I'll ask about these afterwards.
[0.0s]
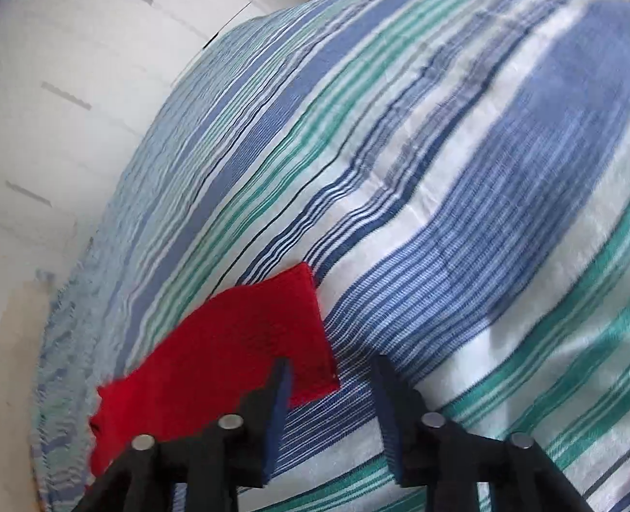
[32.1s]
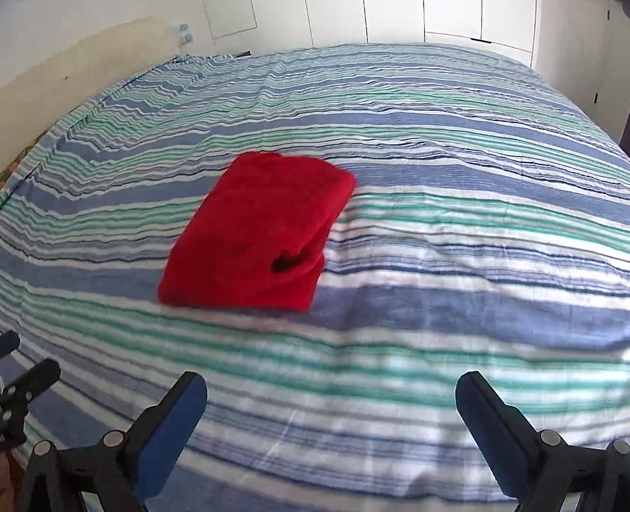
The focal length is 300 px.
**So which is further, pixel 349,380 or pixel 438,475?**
pixel 349,380

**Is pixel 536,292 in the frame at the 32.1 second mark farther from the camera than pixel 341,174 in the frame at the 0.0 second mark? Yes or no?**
yes

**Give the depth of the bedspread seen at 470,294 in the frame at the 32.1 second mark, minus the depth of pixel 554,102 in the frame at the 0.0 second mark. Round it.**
16 cm

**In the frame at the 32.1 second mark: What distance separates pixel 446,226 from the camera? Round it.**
31 cm

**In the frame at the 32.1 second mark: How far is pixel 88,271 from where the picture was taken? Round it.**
37 cm

